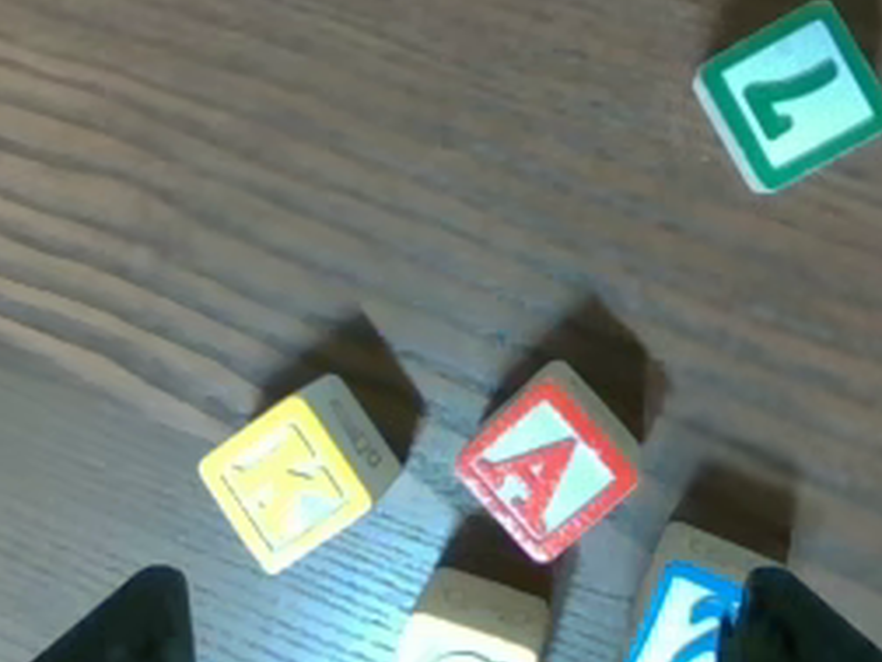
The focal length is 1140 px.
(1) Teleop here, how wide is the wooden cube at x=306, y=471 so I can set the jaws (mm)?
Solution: 38 millimeters.
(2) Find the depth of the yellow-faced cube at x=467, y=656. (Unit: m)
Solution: 0.244 meters.
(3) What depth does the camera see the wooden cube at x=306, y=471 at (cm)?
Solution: 24.9 centimeters.
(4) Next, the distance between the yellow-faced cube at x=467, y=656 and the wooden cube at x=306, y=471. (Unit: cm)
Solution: 5.3 centimeters.
